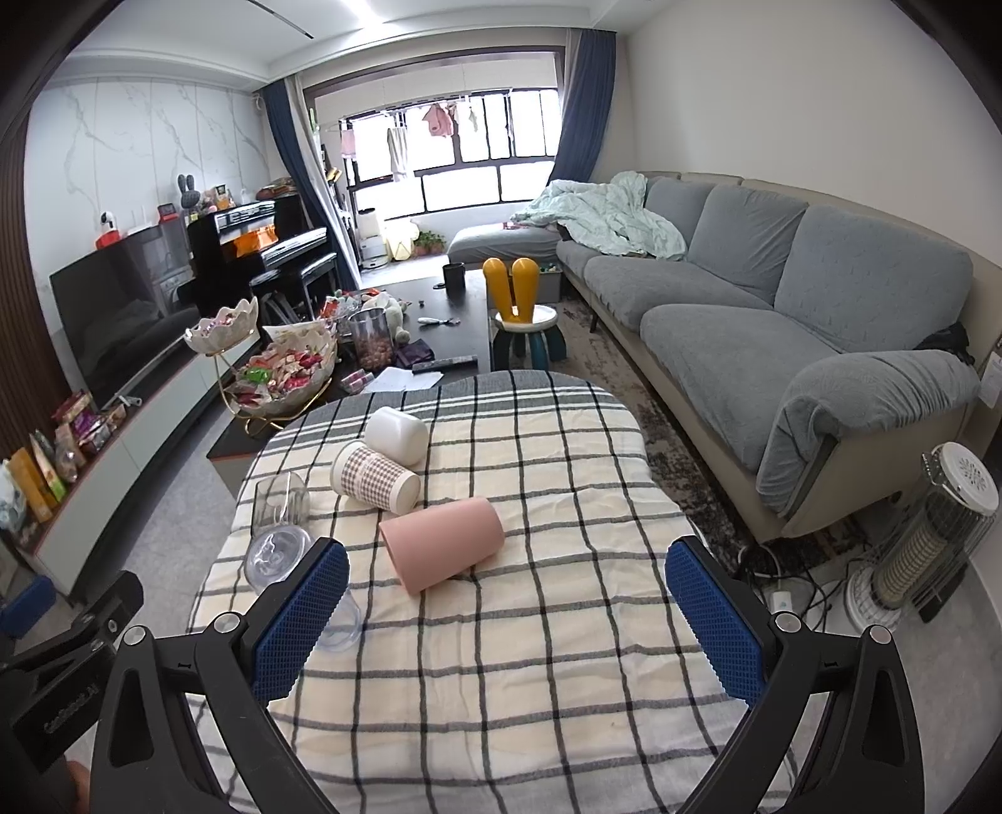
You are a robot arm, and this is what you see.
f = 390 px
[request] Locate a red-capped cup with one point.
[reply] I don't see a red-capped cup.
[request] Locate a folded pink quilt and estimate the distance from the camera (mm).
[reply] This photo doesn't show any folded pink quilt.
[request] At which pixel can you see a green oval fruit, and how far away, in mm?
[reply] I can't see the green oval fruit here.
